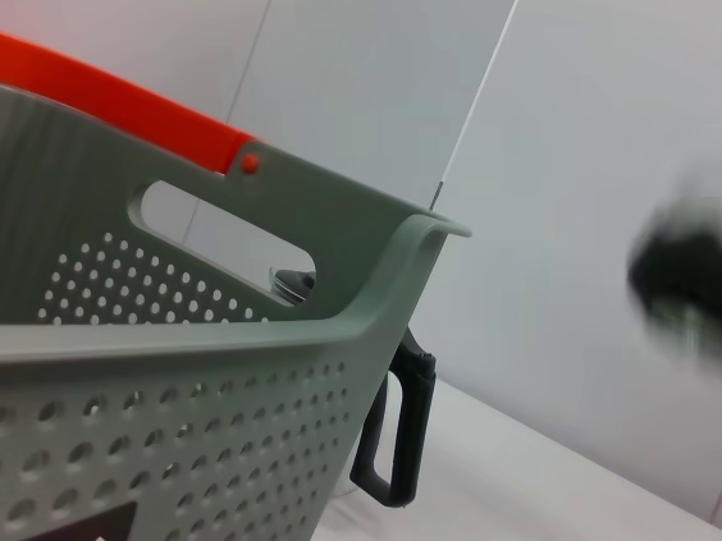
Query: Based on this photo, what's the distance between point [508, 330] and point [49, 91]?
[1] 97.2 inches [2] 23.2 inches [3] 47.5 inches
Result: 2
Query: Let me know whether point [49, 91] is farther from the camera than 7 inches.
[1] Yes [2] No
Result: 1
Query: Can you estimate how far point [465, 22] is from point [384, 207]?
[1] 21.0 inches [2] 10.4 inches
Result: 1
Query: Please determine whether point [8, 82] is closer to the camera than point [508, 330].
[1] No [2] Yes
Result: 2
